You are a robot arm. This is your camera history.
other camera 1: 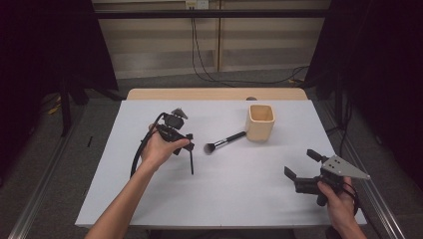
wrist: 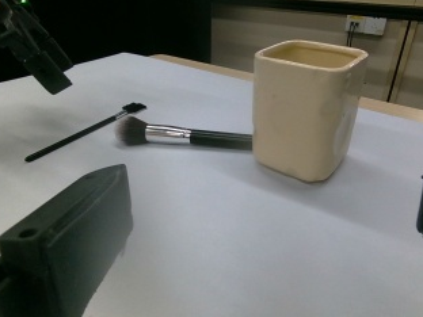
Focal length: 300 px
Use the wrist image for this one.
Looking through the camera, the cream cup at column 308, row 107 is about 0.231 meters away.
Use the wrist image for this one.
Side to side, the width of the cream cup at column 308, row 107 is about 0.093 meters.
